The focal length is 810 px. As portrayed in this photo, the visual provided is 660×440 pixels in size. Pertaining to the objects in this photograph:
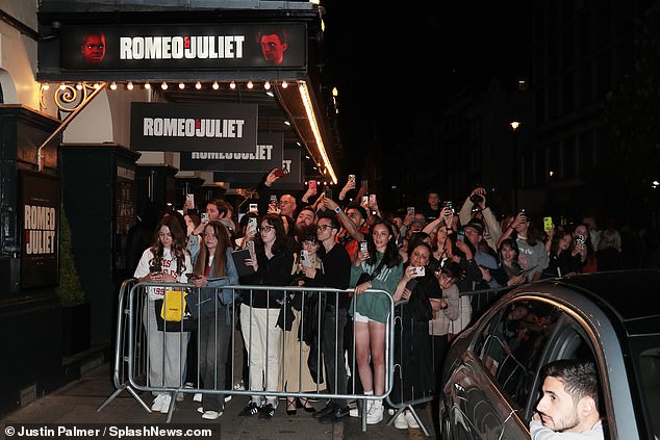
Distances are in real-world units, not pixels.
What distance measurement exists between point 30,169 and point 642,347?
6907mm

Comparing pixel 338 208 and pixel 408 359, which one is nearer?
pixel 408 359

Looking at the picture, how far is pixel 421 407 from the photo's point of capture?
8.23 meters

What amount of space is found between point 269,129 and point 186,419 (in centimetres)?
1074

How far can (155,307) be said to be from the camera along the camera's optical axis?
8047mm

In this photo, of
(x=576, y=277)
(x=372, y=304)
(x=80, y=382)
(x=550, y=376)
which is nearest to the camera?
(x=550, y=376)

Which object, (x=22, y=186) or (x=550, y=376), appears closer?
(x=550, y=376)

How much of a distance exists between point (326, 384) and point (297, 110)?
16.7ft

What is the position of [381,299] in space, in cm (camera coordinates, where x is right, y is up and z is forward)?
(48, -74, 758)

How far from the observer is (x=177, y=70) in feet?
28.2

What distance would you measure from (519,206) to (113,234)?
52.5 metres

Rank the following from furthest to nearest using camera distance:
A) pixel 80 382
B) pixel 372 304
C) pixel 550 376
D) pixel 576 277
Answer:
pixel 80 382
pixel 372 304
pixel 576 277
pixel 550 376

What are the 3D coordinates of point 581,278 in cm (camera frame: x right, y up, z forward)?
(128, -30, 412)

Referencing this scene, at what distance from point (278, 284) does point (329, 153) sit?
12.0 meters

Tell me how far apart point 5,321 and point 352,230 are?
3794 mm

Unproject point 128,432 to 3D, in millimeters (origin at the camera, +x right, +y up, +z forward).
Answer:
(-1807, -1905, 7254)

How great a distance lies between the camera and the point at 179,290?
7.95m

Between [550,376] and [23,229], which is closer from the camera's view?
[550,376]

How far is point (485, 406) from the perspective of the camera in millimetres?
4207

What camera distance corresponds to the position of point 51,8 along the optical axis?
883cm

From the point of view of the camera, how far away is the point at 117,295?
37.9 feet

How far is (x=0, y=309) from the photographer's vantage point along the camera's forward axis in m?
7.55

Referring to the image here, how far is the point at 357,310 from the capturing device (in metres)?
7.69
